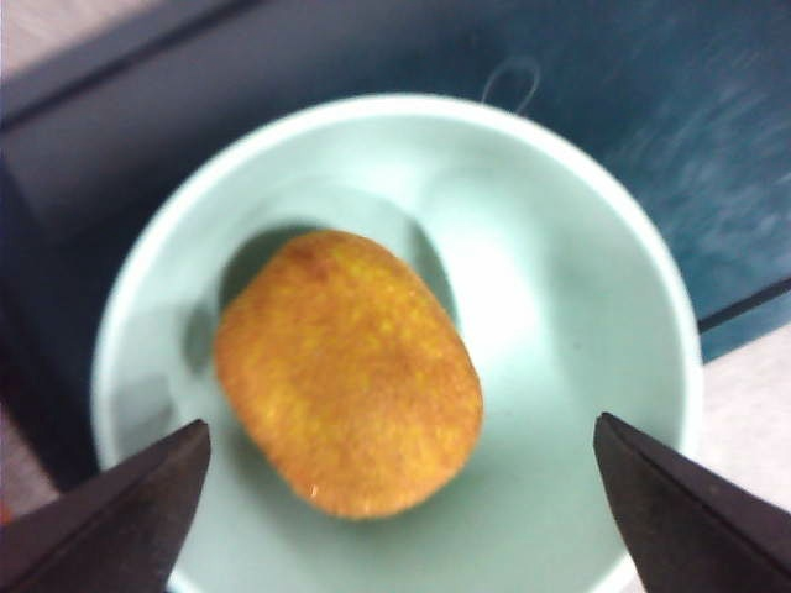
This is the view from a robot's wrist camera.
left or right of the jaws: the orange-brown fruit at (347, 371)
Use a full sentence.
To bring the tool in line with the orange-brown fruit at (347, 371), nudge it left.
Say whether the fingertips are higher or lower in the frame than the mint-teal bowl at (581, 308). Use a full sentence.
The fingertips are lower in the frame.
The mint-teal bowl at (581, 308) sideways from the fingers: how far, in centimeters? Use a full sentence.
The left-right offset of the mint-teal bowl at (581, 308) with respect to the end effector is 4.9 cm to the right.
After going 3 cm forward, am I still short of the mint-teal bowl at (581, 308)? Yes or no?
Yes
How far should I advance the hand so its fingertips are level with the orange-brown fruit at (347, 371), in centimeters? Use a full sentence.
The approach-axis offset between the TCP and the orange-brown fruit at (347, 371) is 0.7 cm.
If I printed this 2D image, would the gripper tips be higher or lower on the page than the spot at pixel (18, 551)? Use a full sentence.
The gripper tips are higher in the 2D image.
